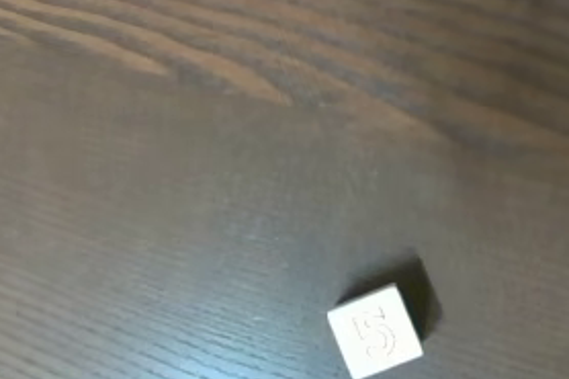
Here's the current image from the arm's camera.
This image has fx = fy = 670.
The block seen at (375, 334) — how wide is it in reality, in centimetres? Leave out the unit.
3.2
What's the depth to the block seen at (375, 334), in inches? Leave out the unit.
10.6
